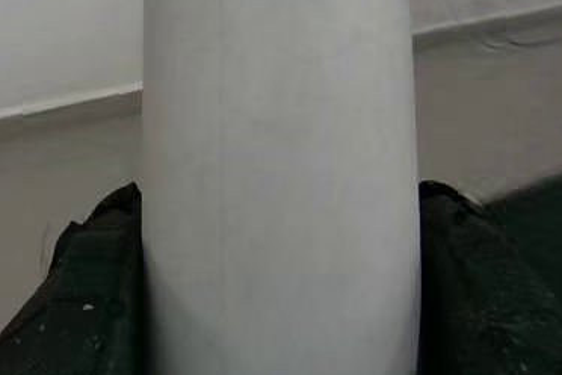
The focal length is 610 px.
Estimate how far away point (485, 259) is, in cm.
6.9
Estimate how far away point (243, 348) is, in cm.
6.8
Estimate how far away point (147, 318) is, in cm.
7.5
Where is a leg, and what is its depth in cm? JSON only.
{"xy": [277, 136], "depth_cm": 6.8}
